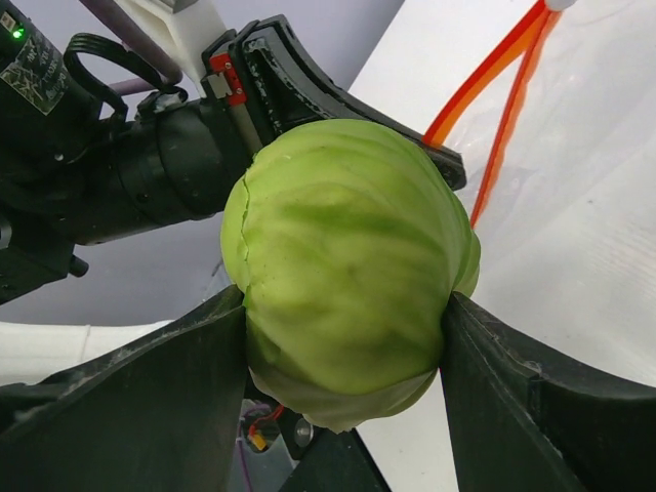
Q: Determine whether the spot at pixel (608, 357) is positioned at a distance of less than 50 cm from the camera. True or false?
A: true
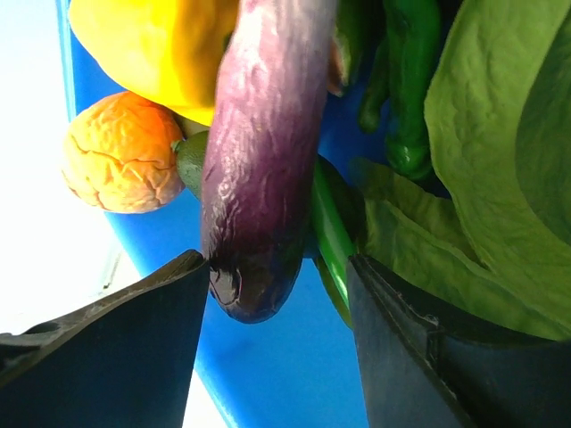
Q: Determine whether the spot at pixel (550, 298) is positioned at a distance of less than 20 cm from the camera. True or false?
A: true
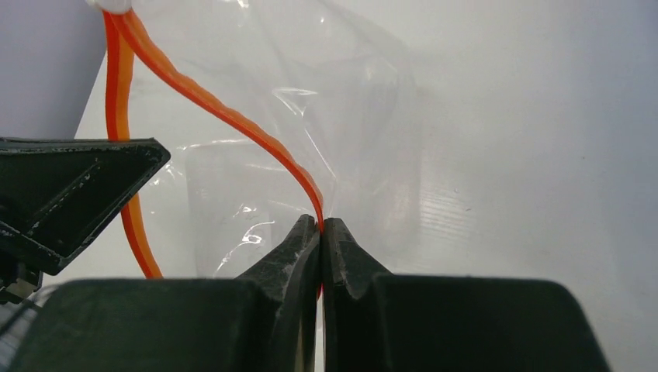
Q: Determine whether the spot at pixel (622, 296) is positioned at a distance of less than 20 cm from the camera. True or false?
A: false
